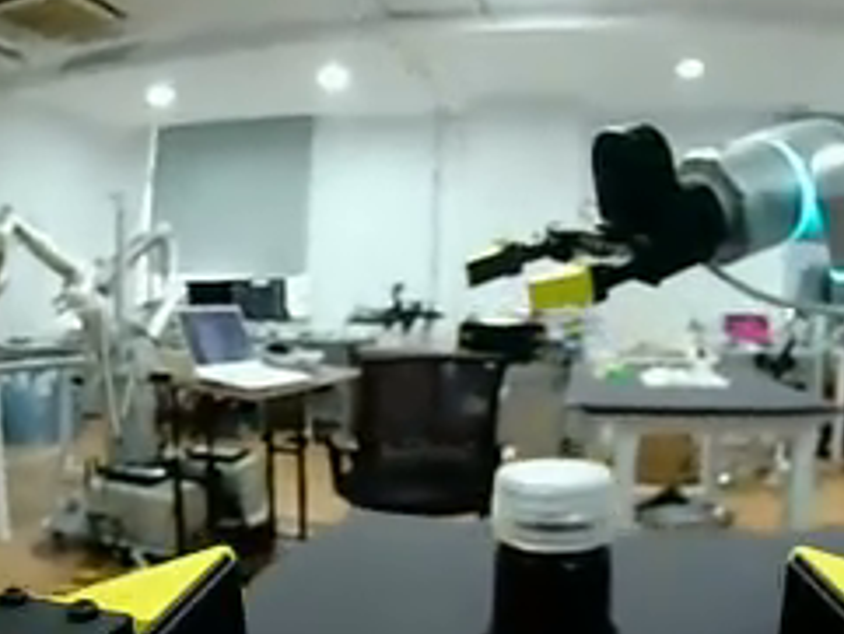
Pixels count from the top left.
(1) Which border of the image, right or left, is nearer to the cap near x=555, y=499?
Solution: right
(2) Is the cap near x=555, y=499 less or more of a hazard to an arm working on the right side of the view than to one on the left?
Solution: more
